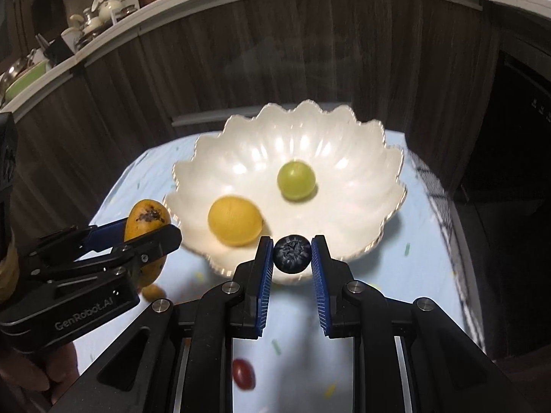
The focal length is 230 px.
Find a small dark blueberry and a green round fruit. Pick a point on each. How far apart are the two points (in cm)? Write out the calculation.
Small dark blueberry: at (293, 249), depth ≈ 11.3 cm
Green round fruit: at (295, 177), depth ≈ 27.6 cm
Offset in the image plane ≈ 3.8 cm
Depth offset = 27.6 - 11.3 = 16.3 cm
Distance = sqrt(offset in the image plane^2 + depth offset^2) = sqrt(3.8^2 + 16.3^2) = 16.7 cm
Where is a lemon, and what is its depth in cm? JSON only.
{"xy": [234, 220], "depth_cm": 22.9}
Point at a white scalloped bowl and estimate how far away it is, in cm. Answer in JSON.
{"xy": [360, 191], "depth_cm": 28.3}
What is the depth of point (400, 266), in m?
0.213
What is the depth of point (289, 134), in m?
0.363
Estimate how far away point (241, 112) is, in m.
0.644
